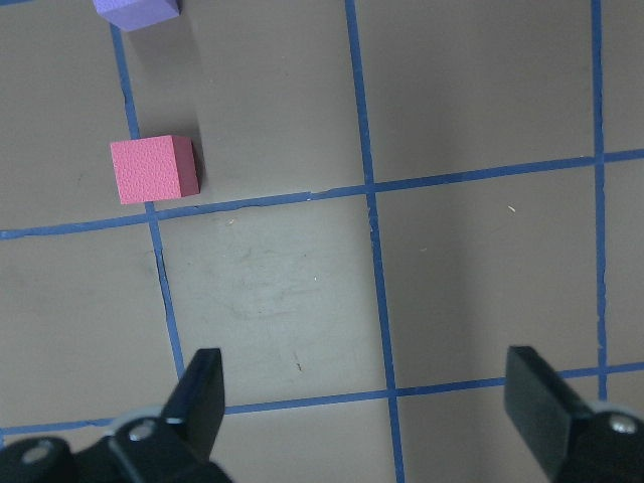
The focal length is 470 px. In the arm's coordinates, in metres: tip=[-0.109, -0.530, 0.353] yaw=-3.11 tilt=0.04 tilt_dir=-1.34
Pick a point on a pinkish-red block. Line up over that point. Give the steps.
Pinkish-red block: pixel (153, 166)
Going straight down, the gripper lands at: (351, 221)
Gap right in the image: about -0.185 m
Gap up in the image: about 0.063 m
Image right, in the arm's axes = (cos(yaw), sin(yaw)) = (cos(-3.11), sin(-3.11)) = (-1.000, -0.032)
Image up, in the arm's axes = (-sin(yaw), cos(yaw)) = (0.032, -1.000)
Move = gap right * image right + gap up * image up = -0.185 * (-1.000, -0.032) + 0.063 * (0.032, -1.000) = (0.187, -0.057) m
Goal = tip + move = (-0.109, -0.530) + (0.187, -0.057) = (0.078, -0.587) m
Distance to move = sqrt(0.187^2 + (-0.057)^2) = 0.195 m
Lined up to begin with (within 0.02 m)? 0.195 >= 0.02, so no
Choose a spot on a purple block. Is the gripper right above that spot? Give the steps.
Purple block: pixel (131, 15)
Going straight down, the gripper lands at: (351, 221)
Gap right in the image: about -0.205 m
Gap up in the image: about 0.204 m
Image right, in the arm's axes = (cos(yaw), sin(yaw)) = (cos(-3.11), sin(-3.11)) = (-1.000, -0.032)
Image up, in the arm's axes = (-sin(yaw), cos(yaw)) = (0.032, -1.000)
Move = gap right * image right + gap up * image up = -0.205 * (-1.000, -0.032) + 0.204 * (0.032, -1.000) = (0.212, -0.197) m
Goal = tip + move = (-0.109, -0.530) + (0.212, -0.197) = (0.103, -0.727) m
Distance to move = sqrt(0.212^2 + (-0.197)^2) = 0.289 m
Lined up (within 0.02 m)? 0.289 >= 0.02, so no
